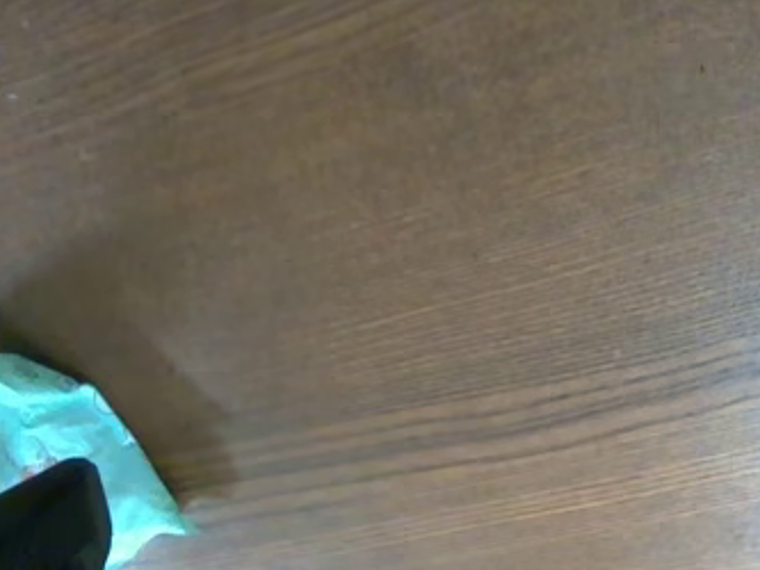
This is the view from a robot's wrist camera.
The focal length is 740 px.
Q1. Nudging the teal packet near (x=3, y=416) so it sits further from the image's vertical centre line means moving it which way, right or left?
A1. left

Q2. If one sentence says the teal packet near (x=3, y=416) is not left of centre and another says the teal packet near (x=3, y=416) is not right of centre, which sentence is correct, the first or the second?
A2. the second

